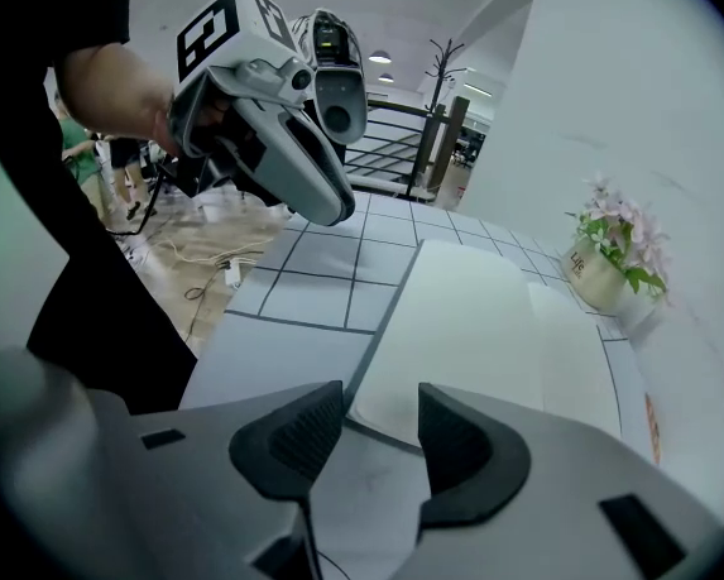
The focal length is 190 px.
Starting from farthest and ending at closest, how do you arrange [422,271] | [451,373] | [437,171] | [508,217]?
[437,171], [508,217], [422,271], [451,373]

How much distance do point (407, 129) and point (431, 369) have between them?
2531 millimetres

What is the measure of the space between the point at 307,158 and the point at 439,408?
16.1 centimetres

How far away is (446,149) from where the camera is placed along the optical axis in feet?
6.015

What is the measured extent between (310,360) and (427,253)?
6.75 inches

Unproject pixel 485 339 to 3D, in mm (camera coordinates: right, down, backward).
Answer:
(109, 44, -145)

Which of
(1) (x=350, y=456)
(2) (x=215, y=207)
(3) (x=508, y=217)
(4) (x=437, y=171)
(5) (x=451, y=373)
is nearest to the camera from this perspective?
(1) (x=350, y=456)

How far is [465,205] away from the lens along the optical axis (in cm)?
105.7

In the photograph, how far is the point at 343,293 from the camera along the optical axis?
16.5 cm

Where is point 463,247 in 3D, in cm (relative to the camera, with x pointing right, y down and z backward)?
(13.8, -6.0, -23.6)

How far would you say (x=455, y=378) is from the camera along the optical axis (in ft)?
0.400

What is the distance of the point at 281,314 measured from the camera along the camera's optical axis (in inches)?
5.76

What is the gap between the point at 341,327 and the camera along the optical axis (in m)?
0.144

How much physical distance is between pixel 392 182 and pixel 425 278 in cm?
248.2

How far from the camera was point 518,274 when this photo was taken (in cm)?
20.9

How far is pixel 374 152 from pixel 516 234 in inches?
96.07

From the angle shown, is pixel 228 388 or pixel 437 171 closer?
pixel 228 388

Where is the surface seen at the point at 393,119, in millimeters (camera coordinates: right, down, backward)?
(318, -1949, -1716)

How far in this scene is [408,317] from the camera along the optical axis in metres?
0.155

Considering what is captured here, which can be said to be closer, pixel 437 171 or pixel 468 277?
pixel 468 277

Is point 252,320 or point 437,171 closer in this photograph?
point 252,320

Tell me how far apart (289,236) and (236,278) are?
110.3 centimetres

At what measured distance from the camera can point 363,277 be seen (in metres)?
0.180
